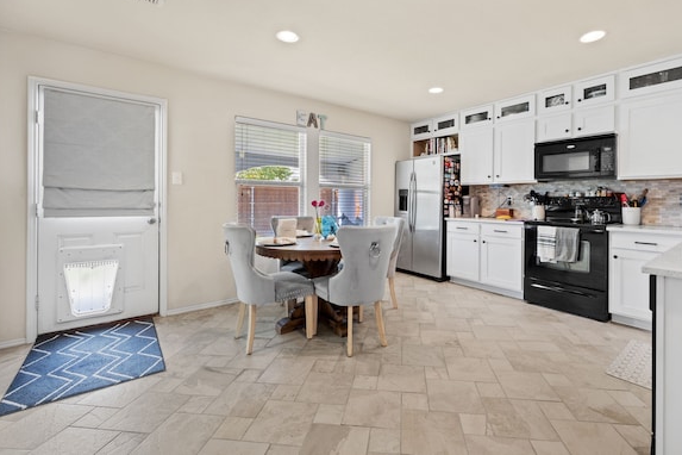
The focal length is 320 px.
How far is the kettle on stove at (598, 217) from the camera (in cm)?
332.5
